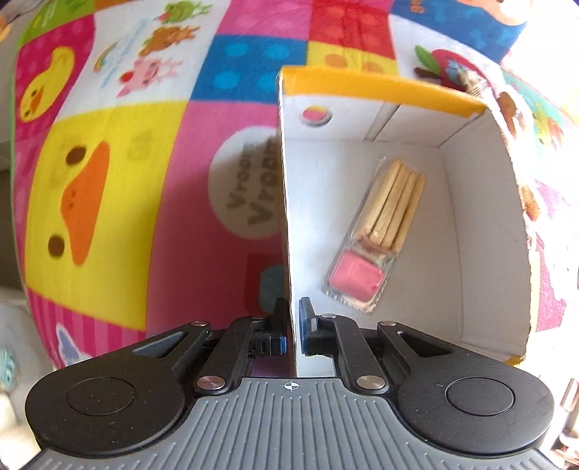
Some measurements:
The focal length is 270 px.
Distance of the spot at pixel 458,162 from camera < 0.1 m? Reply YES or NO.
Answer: NO
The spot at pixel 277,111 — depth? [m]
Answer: 0.207 m
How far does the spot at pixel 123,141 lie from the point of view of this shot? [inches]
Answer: 7.6 in
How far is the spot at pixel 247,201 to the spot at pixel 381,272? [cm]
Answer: 10.8 cm
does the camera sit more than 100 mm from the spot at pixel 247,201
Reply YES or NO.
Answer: YES
